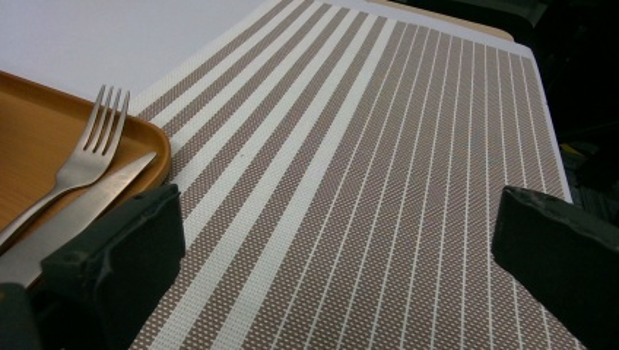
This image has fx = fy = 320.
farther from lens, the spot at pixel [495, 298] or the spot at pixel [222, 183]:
the spot at pixel [222, 183]
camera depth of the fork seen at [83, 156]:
0.18 metres
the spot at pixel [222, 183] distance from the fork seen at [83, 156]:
0.08 metres
